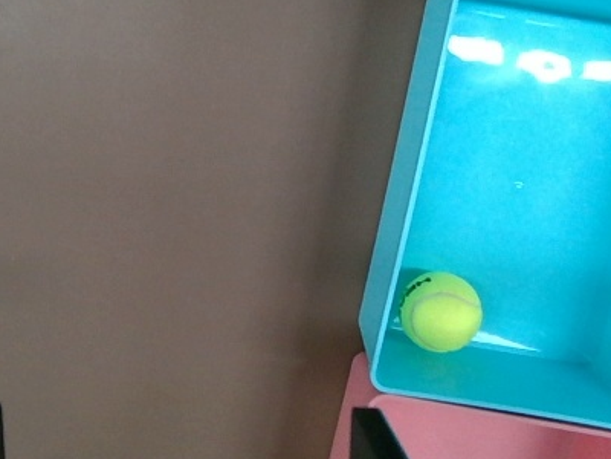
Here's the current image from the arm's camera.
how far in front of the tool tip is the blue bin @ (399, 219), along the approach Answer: 286 mm.
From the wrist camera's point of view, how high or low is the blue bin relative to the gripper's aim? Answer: Up by 15 mm.
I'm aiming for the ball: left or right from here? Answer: Right.
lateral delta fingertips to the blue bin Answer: Right by 149 mm.
